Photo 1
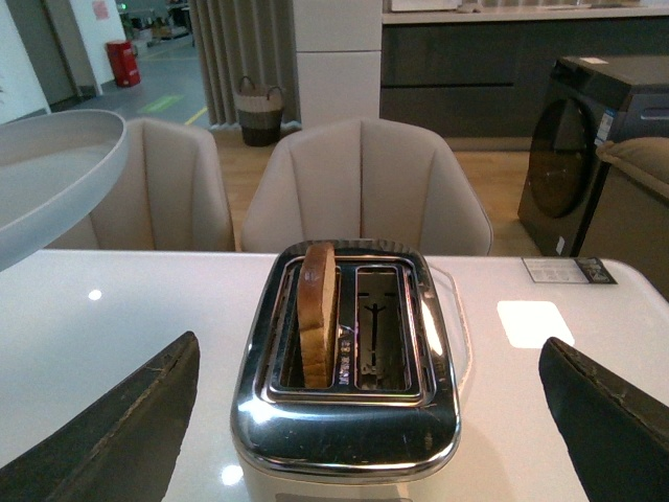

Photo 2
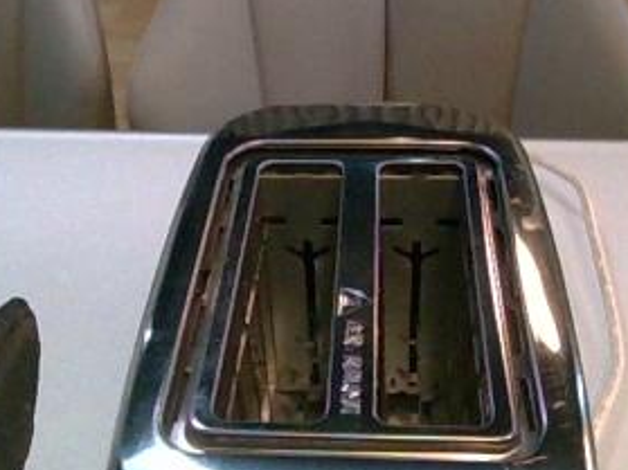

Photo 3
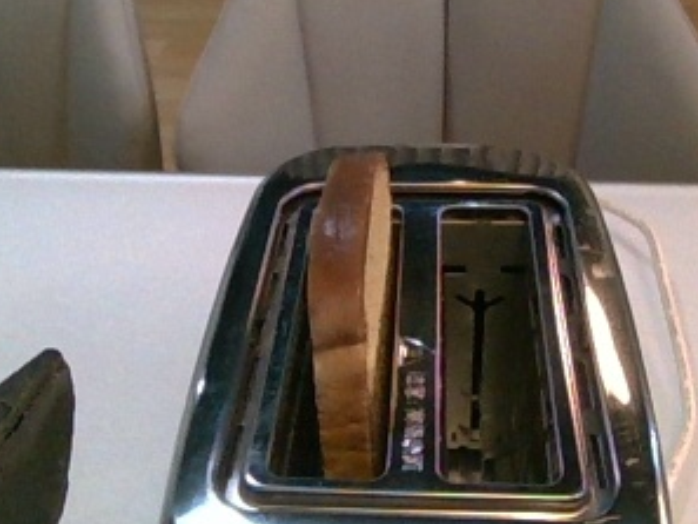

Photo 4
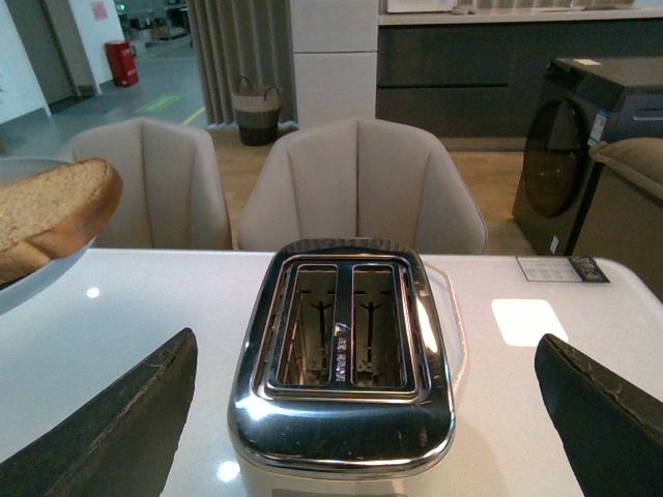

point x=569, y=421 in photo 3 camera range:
304mm
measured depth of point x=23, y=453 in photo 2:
102mm
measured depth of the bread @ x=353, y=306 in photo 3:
299mm
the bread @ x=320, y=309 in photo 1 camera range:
294mm
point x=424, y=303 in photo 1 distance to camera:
351mm
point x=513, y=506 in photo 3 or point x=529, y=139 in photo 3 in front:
Point x=513, y=506 in photo 3
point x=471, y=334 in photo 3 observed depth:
441mm
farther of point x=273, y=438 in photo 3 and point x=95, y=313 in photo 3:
Point x=95, y=313 in photo 3
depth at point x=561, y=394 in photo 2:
295mm
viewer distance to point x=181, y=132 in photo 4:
925mm
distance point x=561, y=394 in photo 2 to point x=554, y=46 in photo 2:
621mm
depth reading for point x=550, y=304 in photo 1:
639mm
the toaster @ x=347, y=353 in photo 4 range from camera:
303mm
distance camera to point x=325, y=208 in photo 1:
900mm
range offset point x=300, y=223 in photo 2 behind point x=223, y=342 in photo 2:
101mm
